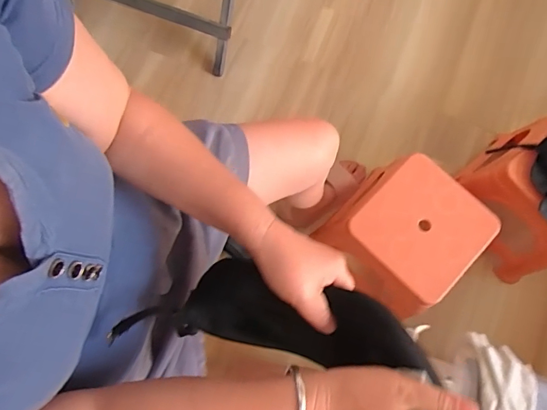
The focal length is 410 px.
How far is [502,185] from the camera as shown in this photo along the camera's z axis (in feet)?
2.725

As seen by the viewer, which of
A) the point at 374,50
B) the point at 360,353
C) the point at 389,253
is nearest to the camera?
the point at 360,353

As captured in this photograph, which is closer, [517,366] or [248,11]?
[517,366]

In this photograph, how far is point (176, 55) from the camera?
1.147m

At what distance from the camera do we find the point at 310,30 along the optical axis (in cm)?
122.3

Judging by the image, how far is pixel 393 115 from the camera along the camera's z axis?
116.8 cm

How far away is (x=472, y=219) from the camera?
2.567ft

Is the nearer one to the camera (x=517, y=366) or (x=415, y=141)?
(x=517, y=366)

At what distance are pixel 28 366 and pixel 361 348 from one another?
25.7 cm

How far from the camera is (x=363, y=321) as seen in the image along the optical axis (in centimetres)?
36.0

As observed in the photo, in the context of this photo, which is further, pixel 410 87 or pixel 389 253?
pixel 410 87

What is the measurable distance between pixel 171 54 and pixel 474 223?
88.1 cm

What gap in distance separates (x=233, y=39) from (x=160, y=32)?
210 mm

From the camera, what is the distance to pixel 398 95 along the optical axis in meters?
1.453

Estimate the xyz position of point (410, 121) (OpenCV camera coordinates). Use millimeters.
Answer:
(385, -236, 1161)

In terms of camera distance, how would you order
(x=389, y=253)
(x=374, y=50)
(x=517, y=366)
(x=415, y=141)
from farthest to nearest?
(x=374, y=50), (x=415, y=141), (x=389, y=253), (x=517, y=366)

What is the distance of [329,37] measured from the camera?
4.006ft

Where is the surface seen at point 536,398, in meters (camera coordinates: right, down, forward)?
(0.398, 0.293, 0.624)

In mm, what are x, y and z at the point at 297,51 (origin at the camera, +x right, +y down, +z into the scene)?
(72, -450, 1207)

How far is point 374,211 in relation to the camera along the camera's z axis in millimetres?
767

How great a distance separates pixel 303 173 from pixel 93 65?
1.210 ft

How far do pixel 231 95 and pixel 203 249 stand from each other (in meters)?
0.765

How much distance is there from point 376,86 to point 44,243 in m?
1.361
